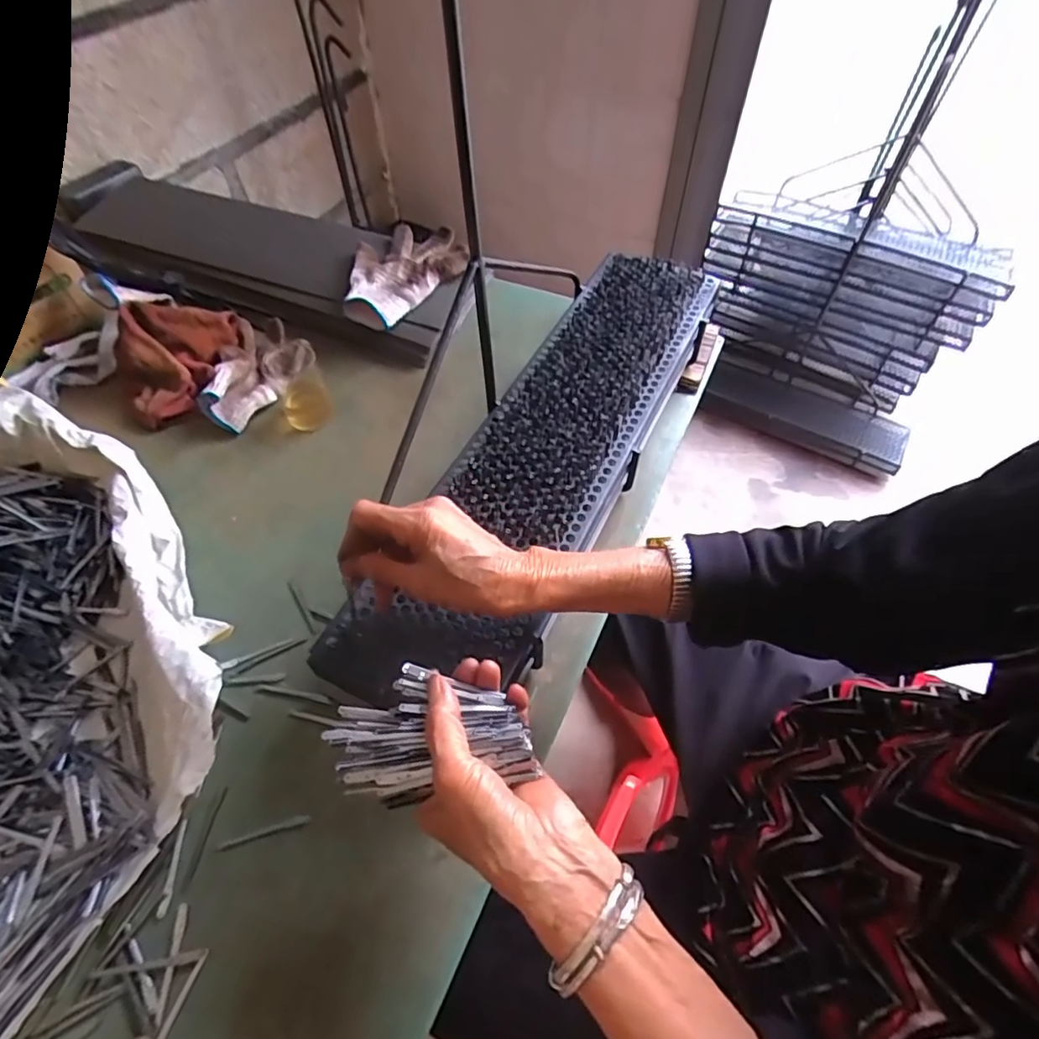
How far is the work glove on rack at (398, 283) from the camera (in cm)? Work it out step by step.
Edges: (343, 313), (451, 230)
Actual span ~ 17.8 cm
Apparent span = sqrt((451 - 343)**2 + (313 - 230)**2) = 136 px
Focal length ~ 560 px
Depth = focal length * actual span / apparent span = 560 * 17.8 / 136 = 73.3 cm
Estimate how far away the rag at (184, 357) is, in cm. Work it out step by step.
Edges: (117, 339), (253, 339)
Actual span ~ 16.0 cm
Apparent span = 253 - 117 = 136 px
Depth = focal length * actual span / apparent span = 560 * 16.0 / 136 = 65.9 cm
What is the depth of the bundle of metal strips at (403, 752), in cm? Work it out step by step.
Edges: (321, 737), (531, 737)
Actual span ~ 12.5 cm
Apparent span = 531 - 321 = 210 px
Depth = focal length * actual span / apparent span = 560 * 12.5 / 210 = 33.3 cm
